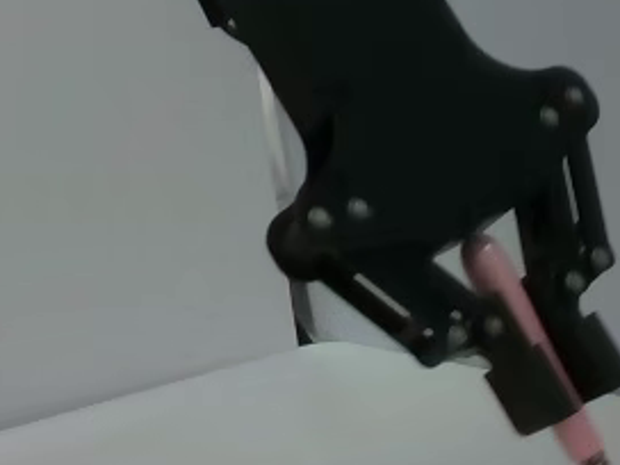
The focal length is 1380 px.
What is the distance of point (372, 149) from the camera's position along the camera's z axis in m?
0.31

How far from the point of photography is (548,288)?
33.6 centimetres

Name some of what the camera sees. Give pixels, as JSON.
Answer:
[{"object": "pink spoon", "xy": [580, 436]}]

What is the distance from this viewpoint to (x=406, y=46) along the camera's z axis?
12.50 inches

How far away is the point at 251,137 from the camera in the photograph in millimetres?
1021

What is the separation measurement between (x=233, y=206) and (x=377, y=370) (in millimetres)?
168

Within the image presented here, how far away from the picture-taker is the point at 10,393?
931mm

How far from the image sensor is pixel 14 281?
92.9 centimetres

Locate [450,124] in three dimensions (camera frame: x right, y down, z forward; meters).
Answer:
(0.032, -0.025, 0.316)

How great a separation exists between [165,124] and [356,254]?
2.237 feet

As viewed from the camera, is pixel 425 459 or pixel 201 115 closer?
pixel 425 459

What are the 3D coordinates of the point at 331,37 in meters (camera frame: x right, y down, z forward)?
(0.005, -0.045, 0.317)

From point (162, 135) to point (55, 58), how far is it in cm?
9.6

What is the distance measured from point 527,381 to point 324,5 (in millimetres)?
101

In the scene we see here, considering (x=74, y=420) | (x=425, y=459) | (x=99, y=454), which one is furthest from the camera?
(x=74, y=420)

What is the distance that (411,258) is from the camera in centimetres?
31.8

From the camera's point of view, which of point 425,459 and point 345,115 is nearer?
point 345,115

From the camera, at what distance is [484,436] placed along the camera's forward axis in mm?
762
